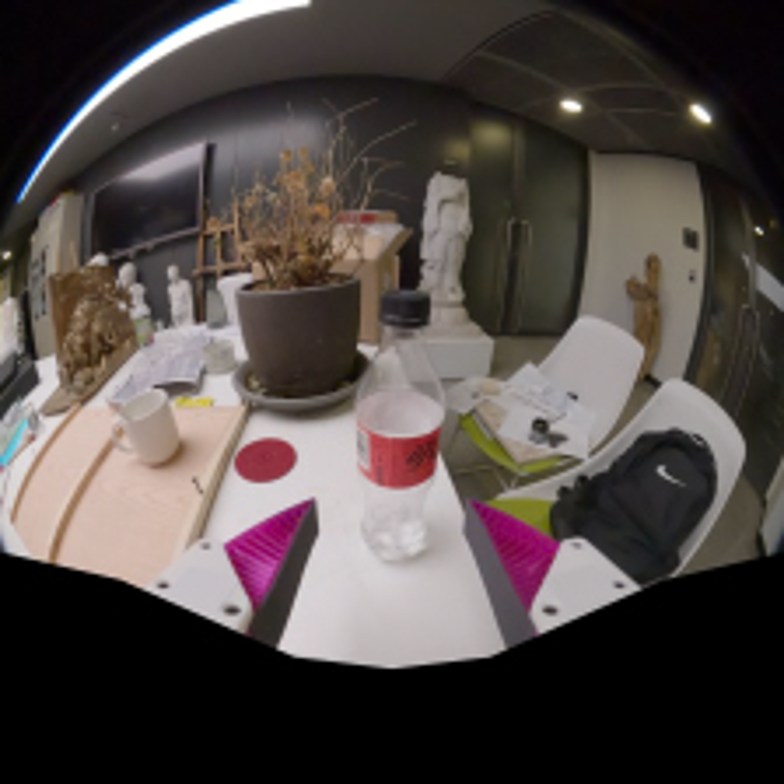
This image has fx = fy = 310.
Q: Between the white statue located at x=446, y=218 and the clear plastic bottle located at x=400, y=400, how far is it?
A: A string stretched from the clear plastic bottle located at x=400, y=400 to the white statue located at x=446, y=218 would measure 211.3 cm.
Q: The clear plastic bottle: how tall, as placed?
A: In this pose, the height of the clear plastic bottle is 23.8 cm.
